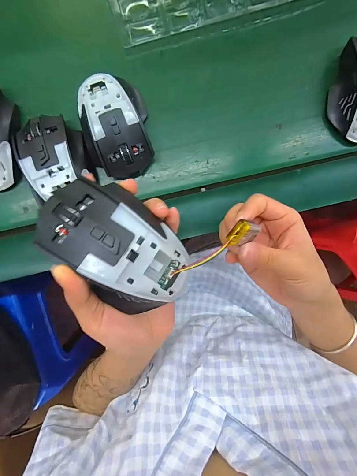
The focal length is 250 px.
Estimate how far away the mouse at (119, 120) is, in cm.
27.4
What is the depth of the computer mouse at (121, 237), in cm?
17.0
